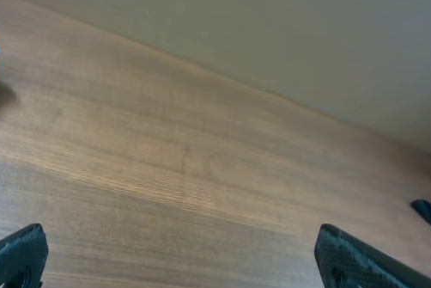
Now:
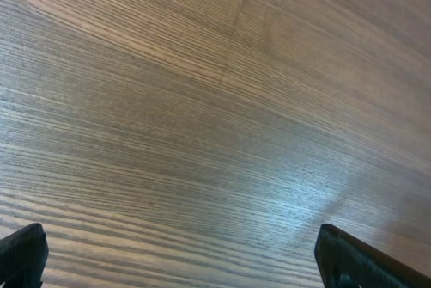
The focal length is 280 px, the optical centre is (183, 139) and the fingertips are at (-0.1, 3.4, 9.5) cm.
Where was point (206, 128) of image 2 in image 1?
[177, 239]
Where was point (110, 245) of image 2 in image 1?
out of view
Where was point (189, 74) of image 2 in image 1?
[156, 200]
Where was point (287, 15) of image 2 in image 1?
[219, 157]
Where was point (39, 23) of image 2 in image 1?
[41, 176]
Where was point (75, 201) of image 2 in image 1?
out of view
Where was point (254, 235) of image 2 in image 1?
out of view
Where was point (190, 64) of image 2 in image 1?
[155, 193]
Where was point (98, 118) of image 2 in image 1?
[87, 238]
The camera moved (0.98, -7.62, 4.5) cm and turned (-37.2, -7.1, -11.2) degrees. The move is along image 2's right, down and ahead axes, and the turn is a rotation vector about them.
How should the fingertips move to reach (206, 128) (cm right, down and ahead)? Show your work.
In image 1: (177, 239)
Lens distortion: small
With the camera's turn undone = (177, 239) rotated by (37.2, 7.1, 11.2) degrees = (212, 52)
Disparity in y = 52 − 128 = -76 px
Pixels from centre = 52 − 139 = -87 px
Depth = (focal length × move down − pixels from centre × move ahead) ÷ disparity = (280 × (-7.62) − (-87) × 4.5) ÷ (-76) = (-2133.6 − (-391.5)) ÷ (-76) = -1742.1 ÷ (-76) = 22.9 cm
Right of the camera = (x − centre x) × depth ÷ focal length = (206 − 183) × 22.9 ÷ 280 = 1.9 cm
Down from the camera = (y − centre y) × depth ÷ focal length = (128 − 139) × 22.9 ÷ 280 = -0.9 cm
Offset = (right, down, depth) − fingertips = (1.9, -0.9, 22.9) − (-0.1, 3.4, 9.5) = (2.0, -4.3, 13.4) cm
Between the fingers? no
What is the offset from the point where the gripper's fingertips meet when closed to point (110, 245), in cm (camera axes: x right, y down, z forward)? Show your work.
In image 1: out of view, so can't triangulate
Depth by eye ≈ 19.2 cm
Right of the camera = (x − centre x) × depth ÷ focal length = (110 − 183) × 19.2 ÷ 280 = -5.0 cm
Down from the camera = (y − centre y) × depth ÷ focal length = (245 − 139) × 19.2 ÷ 280 = 7.3 cm
Offset = (right, down, depth) − fingertips = (-5.0, 7.3, 19.2) − (-0.1, 3.4, 9.5) = (-4.9, 3.9, 9.7) cm
Between the fingers? no
